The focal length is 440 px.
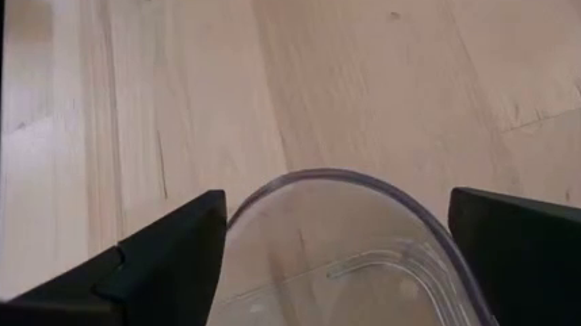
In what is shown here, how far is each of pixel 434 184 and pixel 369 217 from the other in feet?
0.102

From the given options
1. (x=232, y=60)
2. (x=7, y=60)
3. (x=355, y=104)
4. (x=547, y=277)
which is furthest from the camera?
(x=7, y=60)

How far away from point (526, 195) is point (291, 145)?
10.4cm

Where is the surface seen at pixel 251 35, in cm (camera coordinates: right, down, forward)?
(-2.1, -6.9, 23.6)

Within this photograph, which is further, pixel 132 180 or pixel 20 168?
pixel 20 168

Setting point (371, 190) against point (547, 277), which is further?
point (371, 190)

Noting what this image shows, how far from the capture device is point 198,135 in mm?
234

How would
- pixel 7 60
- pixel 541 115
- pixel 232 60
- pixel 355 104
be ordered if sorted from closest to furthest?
1. pixel 541 115
2. pixel 355 104
3. pixel 232 60
4. pixel 7 60

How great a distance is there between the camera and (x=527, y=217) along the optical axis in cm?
7.8

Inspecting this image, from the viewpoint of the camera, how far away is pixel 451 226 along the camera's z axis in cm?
10.9

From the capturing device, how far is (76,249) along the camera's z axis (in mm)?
245

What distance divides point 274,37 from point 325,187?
0.086 metres

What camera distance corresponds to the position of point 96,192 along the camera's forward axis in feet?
0.817

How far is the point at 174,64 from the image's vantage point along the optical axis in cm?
25.0

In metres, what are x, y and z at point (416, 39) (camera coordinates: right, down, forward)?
(0.060, -0.058, 0.203)

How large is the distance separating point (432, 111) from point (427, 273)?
70mm

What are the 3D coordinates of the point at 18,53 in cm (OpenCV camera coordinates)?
(-18.6, -7.5, 30.1)

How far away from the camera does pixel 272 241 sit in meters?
0.207

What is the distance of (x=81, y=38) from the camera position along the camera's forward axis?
11.10 inches

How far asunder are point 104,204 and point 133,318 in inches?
7.78

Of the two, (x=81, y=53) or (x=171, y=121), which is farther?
(x=81, y=53)

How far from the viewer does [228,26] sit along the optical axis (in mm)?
243

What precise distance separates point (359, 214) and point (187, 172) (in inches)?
3.66
